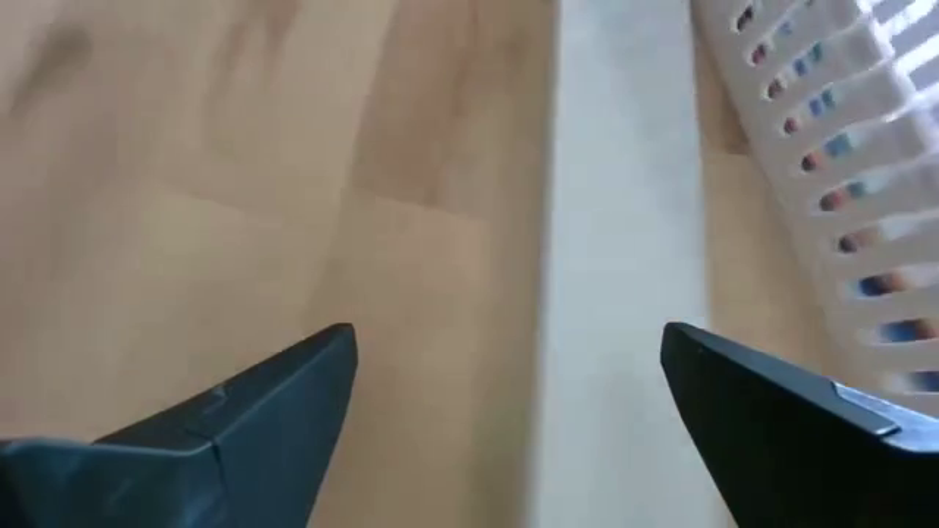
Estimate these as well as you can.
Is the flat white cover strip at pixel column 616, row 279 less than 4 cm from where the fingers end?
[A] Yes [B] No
B
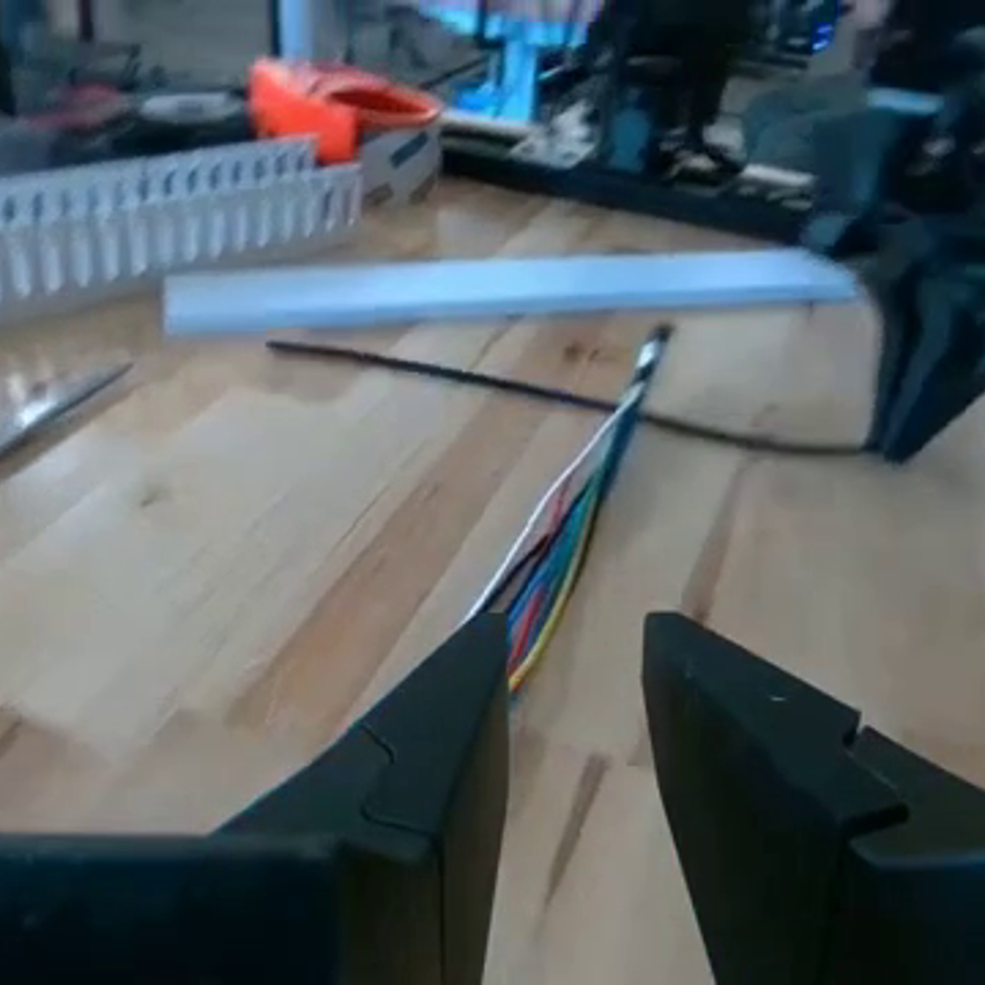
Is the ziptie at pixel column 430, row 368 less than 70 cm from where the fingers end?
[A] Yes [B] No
A
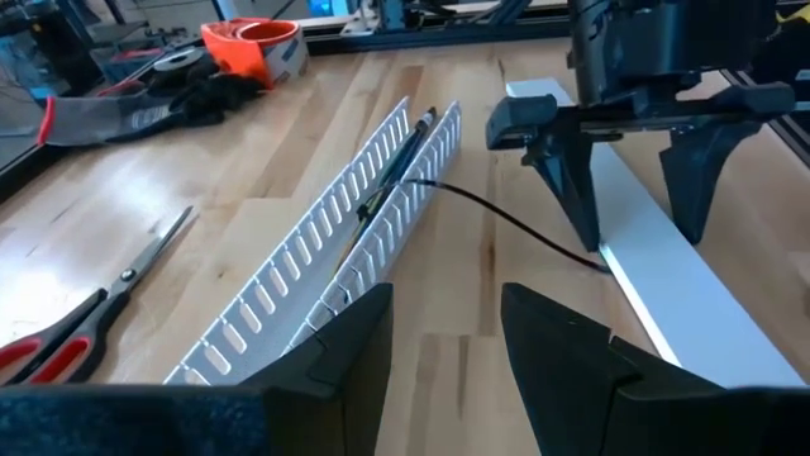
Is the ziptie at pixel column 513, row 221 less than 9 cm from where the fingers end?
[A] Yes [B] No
B
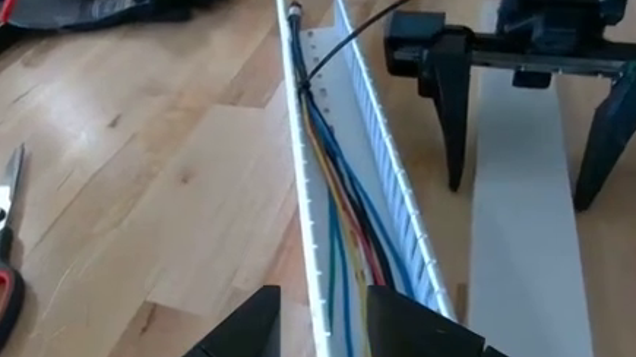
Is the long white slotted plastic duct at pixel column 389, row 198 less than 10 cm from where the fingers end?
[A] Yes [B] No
B
